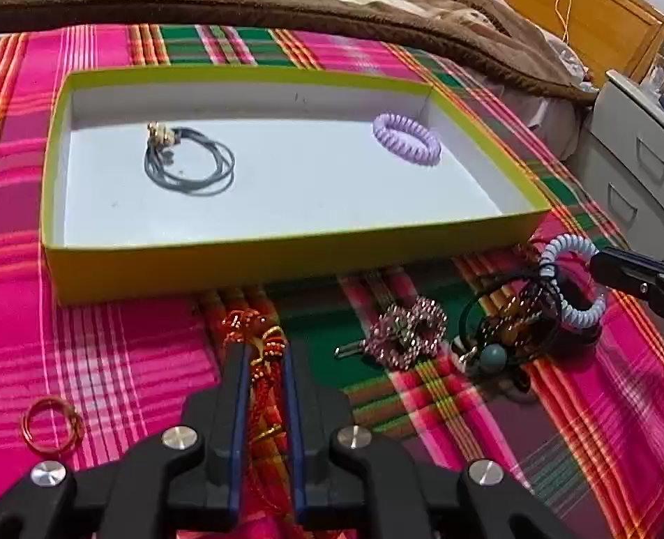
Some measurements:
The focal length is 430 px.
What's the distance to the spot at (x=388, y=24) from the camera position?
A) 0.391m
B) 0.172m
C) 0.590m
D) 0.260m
C
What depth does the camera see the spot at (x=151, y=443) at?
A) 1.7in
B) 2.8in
B
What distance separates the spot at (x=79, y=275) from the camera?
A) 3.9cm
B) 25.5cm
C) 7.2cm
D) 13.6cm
D
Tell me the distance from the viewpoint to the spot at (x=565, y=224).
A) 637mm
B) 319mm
B
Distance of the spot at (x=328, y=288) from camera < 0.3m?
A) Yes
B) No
A
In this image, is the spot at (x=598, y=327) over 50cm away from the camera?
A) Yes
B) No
B
